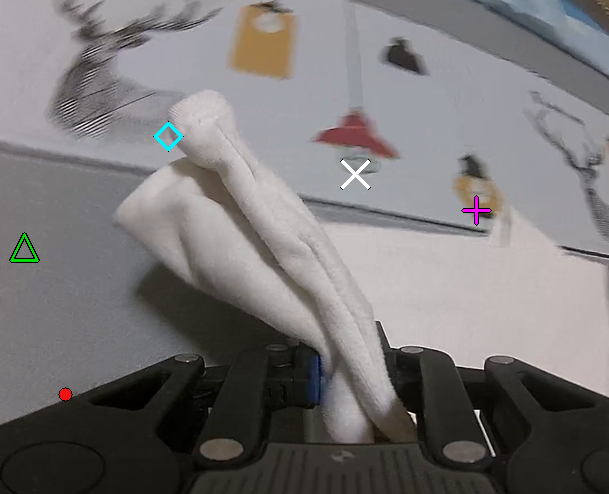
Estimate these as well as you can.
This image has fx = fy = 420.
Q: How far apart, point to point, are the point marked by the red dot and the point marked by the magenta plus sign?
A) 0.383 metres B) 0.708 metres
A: A
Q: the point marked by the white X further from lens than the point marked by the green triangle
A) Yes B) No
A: A
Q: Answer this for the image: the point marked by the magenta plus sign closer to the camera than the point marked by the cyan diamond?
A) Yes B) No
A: B
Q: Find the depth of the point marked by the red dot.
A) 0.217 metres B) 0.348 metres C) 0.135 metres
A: A
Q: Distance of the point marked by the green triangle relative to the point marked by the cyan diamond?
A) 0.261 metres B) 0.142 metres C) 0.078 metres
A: B
